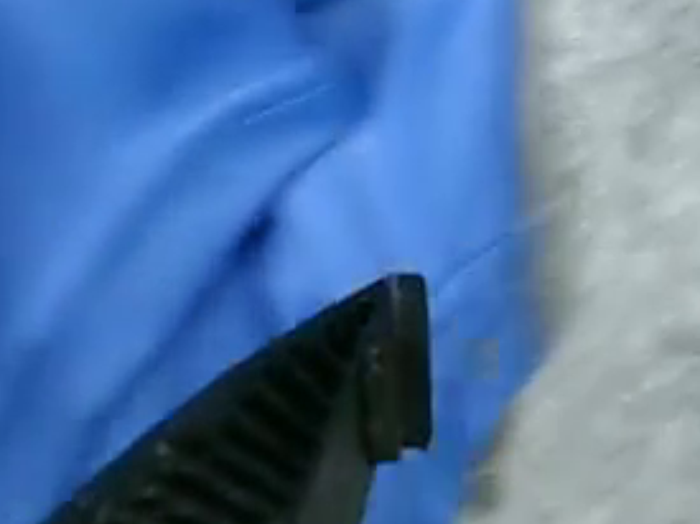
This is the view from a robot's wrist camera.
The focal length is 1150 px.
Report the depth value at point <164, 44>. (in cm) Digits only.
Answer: 16.5
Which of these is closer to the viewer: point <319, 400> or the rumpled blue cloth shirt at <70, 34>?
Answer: point <319, 400>
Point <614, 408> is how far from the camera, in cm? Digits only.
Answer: 19.1
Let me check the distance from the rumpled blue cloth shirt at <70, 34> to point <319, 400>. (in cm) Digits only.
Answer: 8.0
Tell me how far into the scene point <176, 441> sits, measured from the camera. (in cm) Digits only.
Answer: 10.5
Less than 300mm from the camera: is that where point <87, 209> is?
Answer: yes
